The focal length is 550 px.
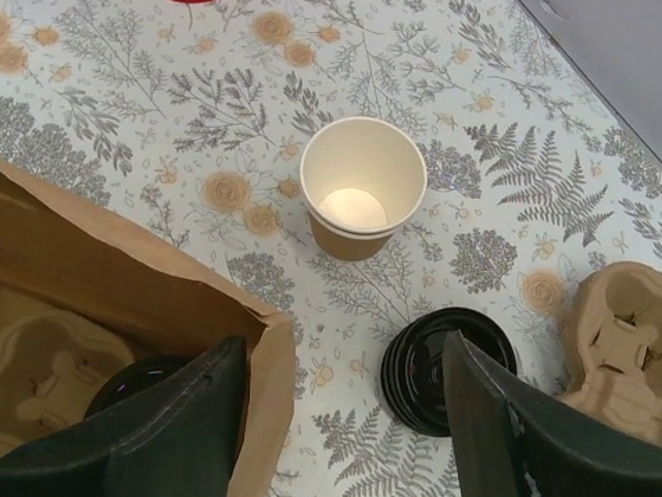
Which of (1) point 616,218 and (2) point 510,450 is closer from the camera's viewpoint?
(2) point 510,450

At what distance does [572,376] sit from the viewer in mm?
395

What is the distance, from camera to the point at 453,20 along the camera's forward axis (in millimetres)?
566

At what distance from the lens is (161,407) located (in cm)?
9.5

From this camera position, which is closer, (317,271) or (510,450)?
(510,450)

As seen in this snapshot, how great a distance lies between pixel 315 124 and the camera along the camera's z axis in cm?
51.1

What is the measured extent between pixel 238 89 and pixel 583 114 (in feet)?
1.104

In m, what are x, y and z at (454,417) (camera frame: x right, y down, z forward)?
(0.031, 0.042, 0.131)

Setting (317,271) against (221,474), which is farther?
(317,271)

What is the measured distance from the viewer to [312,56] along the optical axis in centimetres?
53.8

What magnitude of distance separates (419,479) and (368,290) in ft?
0.506

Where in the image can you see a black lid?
[135, 378]

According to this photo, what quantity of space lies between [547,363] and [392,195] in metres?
0.190

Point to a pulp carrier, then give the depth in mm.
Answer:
(38, 371), 401 mm

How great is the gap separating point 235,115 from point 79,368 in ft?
0.833

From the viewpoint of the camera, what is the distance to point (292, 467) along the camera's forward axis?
401 mm

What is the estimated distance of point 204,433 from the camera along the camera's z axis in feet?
0.348

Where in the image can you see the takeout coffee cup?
(362, 188)

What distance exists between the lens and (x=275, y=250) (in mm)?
464

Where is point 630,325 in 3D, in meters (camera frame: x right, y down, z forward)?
(0.245, 0.063, 0.432)
